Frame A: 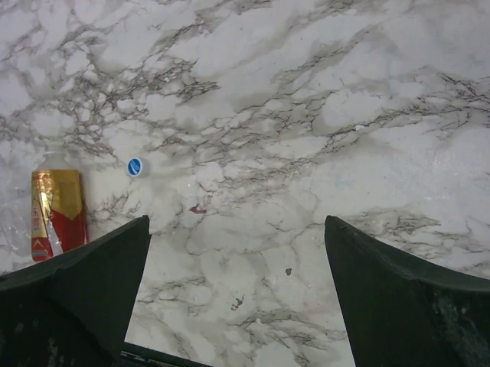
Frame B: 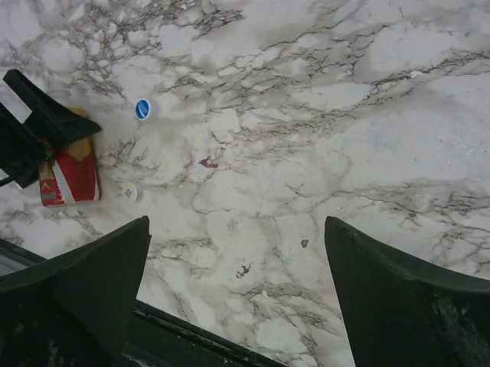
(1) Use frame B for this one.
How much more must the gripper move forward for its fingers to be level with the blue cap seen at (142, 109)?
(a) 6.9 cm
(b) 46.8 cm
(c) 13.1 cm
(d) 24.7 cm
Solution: (d) 24.7 cm
